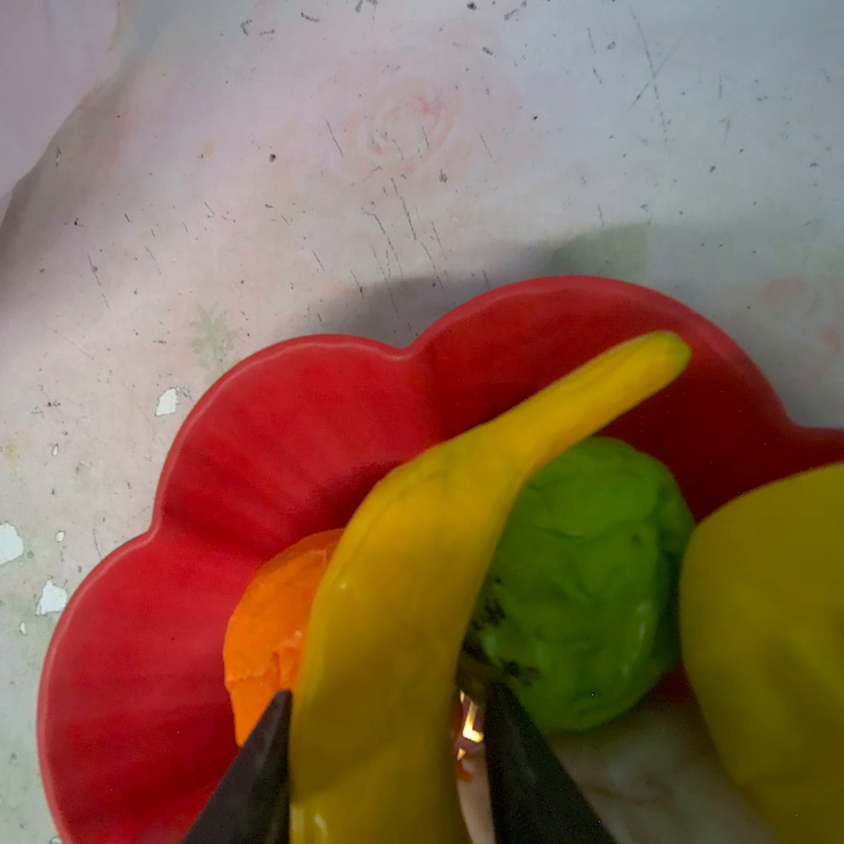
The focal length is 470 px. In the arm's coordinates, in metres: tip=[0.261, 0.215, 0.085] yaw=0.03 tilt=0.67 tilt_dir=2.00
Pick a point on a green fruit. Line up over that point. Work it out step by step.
Green fruit: pixel (573, 628)
Spot straight below the gripper: (380, 712)
Error right in the image ≈ 0.037 m
Error up in the image ≈ 0.016 m
Image right, in the arm's axes = (cos(yaw), sin(yaw)) = (cos(0.03), sin(0.03)) = (1.000, 0.030)
Image up, in the arm's axes = (-sin(yaw), cos(yaw)) = (-0.030, 1.000)
Move = error right · image right + error up · image up = 0.037 · (1.000, 0.030) + 0.016 · (-0.030, 1.000) = (0.037, 0.017) m
Goal = tip + move = (0.261, 0.215) + (0.037, 0.017) = (0.298, 0.232) m
Length of the move = √(0.037² + 0.017²) = 0.041 m
Lined up already (within 0.02 m)? 0.041 ≥ 0.02, so no
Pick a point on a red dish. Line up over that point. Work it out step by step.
Red dish: pixel (329, 408)
Spot straight below the gripper: (380, 712)
Error right in the image ≈ -0.026 m
Error up in the image ≈ 0.066 m
Image right, in the arm's axes = (cos(yaw), sin(yaw)) = (cos(0.03), sin(0.03)) = (1.000, 0.030)
Image up, in the arm's axes = (-sin(yaw), cos(yaw)) = (-0.030, 1.000)
Move = error right · image right + error up · image up = -0.026 · (1.000, 0.030) + 0.066 · (-0.030, 1.000) = (-0.028, 0.065) m
Goal = tip + move = (0.261, 0.215) + (-0.028, 0.065) = (0.233, 0.280) m
Length of the move = √((-0.028)² + 0.065²) = 0.071 m
Lined up already (within 0.02 m)? 0.071 ≥ 0.02, so no
